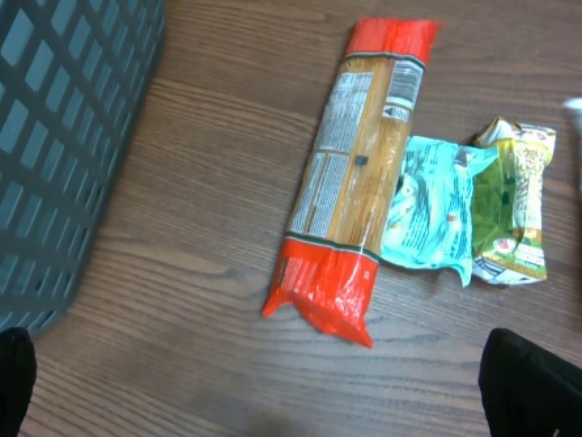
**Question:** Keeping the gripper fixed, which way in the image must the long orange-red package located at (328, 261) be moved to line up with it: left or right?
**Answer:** left

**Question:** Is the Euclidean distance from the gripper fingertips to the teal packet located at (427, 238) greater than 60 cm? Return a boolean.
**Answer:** False

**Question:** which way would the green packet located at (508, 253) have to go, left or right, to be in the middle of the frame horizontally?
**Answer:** left

